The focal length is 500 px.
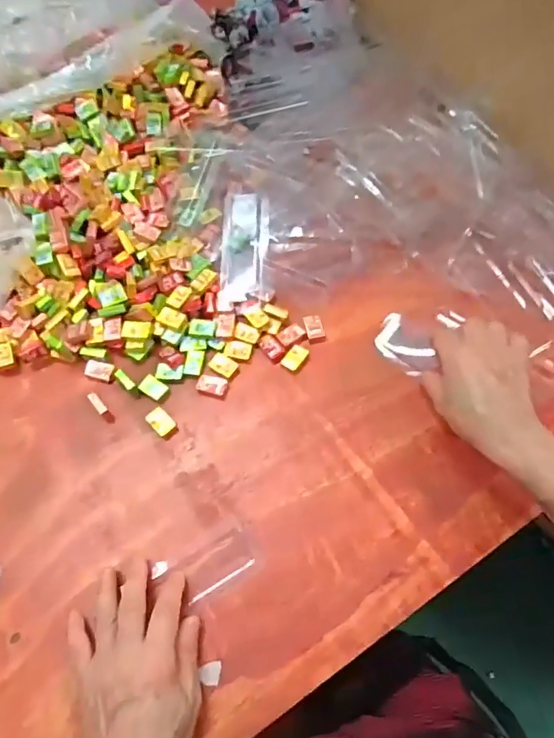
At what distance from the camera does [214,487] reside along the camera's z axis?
0.422 metres

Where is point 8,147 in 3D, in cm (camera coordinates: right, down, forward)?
(-29.3, -24.2, 54.6)

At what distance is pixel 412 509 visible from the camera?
40.6 cm

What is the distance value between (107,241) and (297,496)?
1.042 feet

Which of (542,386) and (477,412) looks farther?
(542,386)

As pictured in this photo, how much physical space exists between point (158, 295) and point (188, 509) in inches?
8.15

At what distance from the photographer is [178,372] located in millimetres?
470

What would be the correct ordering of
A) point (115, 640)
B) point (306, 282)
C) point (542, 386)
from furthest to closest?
1. point (306, 282)
2. point (542, 386)
3. point (115, 640)

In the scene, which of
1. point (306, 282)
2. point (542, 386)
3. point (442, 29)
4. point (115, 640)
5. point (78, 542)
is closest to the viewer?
point (115, 640)

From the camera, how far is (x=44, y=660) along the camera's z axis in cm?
36.7

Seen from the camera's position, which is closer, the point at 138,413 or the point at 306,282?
the point at 138,413

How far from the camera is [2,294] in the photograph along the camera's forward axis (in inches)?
19.92

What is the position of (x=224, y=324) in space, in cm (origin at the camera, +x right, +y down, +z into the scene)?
(-5.0, -4.2, 47.7)

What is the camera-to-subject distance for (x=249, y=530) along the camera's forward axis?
40.4 centimetres

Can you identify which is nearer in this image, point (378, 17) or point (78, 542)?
point (78, 542)

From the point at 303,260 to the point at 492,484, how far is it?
280mm

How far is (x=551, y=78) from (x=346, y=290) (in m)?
0.297

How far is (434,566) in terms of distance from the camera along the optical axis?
0.383 m

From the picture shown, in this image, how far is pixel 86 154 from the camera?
0.578 metres

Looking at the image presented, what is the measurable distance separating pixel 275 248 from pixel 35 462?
1.014ft

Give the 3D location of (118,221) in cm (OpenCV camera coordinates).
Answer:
(-16.5, -15.4, 52.1)

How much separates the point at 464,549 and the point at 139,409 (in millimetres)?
301

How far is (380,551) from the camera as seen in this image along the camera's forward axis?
39.3 cm
